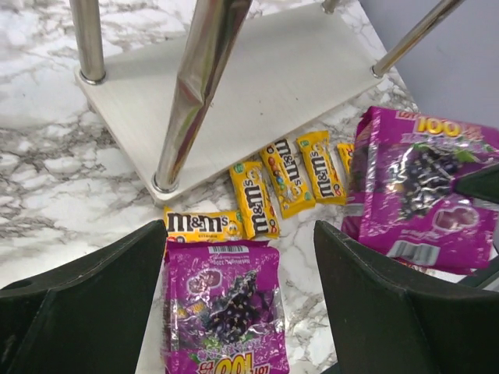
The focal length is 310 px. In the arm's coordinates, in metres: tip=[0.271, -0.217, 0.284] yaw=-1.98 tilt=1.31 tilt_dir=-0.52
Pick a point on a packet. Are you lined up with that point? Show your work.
Packet: at (224, 313)
Where the gripper would land, going straight down: (176, 280)
Gap right in the picture ~ 0.053 m
Gap up in the picture ~ -0.032 m
Picture right, in the arm's axes = (cos(yaw), sin(yaw)) = (cos(-1.98), sin(-1.98)) = (-0.398, -0.917)
Picture up, in the arm's axes = (-sin(yaw), cos(yaw)) = (0.917, -0.398)
Move = gap right * picture right + gap up * picture up = 0.053 * (-0.398, -0.917) + (-0.032) * (0.917, -0.398) = (-0.050, -0.036) m
Goal = tip + move = (0.271, -0.217) + (-0.050, -0.036) = (0.221, -0.253) m
Distance to move = sqrt((-0.050)**2 + (-0.036)**2) = 0.062 m
Lined up (within 0.02 m)? 0.062 >= 0.02, so no
